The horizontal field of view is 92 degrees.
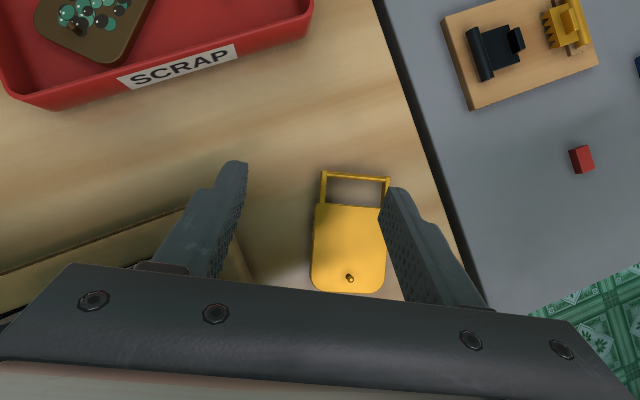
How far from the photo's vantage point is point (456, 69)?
0.23m

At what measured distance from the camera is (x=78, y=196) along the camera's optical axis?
202mm

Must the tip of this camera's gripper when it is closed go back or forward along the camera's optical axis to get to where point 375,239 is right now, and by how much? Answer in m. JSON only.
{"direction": "forward", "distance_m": 0.067}

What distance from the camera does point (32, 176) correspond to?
19.8 centimetres

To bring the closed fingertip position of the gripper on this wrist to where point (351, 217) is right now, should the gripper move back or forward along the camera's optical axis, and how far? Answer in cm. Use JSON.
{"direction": "forward", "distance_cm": 6.4}

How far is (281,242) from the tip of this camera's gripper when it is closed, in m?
0.08

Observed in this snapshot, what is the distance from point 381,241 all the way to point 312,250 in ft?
0.16

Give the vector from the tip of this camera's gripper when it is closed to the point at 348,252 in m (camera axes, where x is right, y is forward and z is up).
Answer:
(0.022, 0.065, -0.040)

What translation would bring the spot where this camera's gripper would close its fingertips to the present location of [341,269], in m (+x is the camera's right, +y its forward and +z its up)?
(0.017, 0.064, -0.052)

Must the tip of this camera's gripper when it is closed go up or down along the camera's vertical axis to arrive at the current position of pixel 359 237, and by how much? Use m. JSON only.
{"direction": "down", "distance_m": 0.030}

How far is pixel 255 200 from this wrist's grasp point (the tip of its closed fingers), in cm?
7.7

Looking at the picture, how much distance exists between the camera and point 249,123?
215mm

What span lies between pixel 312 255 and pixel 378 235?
49 mm

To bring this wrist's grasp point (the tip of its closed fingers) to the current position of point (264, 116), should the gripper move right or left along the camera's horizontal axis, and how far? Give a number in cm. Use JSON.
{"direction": "left", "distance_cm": 3.7}

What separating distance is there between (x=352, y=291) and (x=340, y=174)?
3.23 inches

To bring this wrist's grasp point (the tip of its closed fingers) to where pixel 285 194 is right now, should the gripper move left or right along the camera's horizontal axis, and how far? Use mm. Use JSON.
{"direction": "left", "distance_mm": 23}

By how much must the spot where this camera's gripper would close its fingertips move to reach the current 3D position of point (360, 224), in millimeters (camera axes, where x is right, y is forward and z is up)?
(30, 65, -21)

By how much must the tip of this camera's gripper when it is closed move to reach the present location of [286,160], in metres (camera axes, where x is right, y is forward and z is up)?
(-0.022, 0.066, 0.024)

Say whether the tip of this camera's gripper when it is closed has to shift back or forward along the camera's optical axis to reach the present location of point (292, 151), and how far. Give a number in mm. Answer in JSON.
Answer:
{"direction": "forward", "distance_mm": 66}

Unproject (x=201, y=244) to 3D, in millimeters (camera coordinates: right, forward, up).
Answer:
(-34, 90, -13)
